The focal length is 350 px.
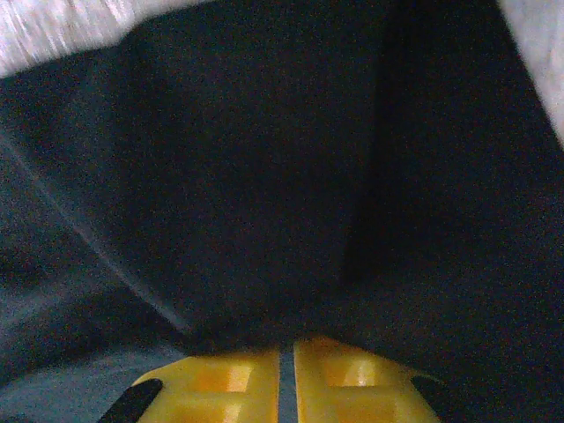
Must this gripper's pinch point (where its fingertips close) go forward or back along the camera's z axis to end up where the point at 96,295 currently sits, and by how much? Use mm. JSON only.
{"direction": "forward", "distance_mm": 47}

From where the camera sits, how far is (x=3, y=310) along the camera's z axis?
6.00 inches

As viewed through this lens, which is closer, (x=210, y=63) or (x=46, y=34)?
(x=210, y=63)

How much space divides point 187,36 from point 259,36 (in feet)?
0.063

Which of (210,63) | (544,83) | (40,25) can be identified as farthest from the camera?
(40,25)

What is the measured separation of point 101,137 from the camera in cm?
9.1

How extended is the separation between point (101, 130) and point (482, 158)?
0.307 ft

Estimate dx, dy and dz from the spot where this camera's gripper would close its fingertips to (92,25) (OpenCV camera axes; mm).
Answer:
(-57, -89, 6)

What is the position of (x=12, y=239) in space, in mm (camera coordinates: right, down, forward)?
(-111, 11, 140)

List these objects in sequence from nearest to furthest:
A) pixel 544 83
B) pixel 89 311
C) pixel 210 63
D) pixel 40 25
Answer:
1. pixel 544 83
2. pixel 210 63
3. pixel 40 25
4. pixel 89 311

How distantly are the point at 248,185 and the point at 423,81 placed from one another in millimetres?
47

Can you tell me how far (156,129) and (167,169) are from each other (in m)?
0.011

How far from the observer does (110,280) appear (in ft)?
0.452

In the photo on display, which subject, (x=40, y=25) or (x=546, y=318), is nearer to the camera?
(x=546, y=318)

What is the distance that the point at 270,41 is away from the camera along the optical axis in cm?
7.9

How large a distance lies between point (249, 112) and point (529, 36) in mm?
58

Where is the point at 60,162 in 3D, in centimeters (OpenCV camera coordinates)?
(-6.1, -1.3, 9.3)

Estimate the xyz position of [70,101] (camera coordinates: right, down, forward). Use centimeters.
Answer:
(-6.1, -3.2, 9.9)

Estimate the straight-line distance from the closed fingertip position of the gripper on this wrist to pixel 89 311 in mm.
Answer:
95

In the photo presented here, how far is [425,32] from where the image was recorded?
0.068 metres

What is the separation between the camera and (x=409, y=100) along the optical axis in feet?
0.242

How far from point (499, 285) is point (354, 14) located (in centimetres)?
7.0

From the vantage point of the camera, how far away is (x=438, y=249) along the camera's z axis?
0.083 meters

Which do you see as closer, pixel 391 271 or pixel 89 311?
pixel 391 271

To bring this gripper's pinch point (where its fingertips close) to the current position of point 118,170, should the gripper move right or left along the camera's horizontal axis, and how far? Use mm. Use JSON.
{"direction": "left", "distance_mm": 45}

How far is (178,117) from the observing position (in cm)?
9.0

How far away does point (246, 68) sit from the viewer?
3.23 inches
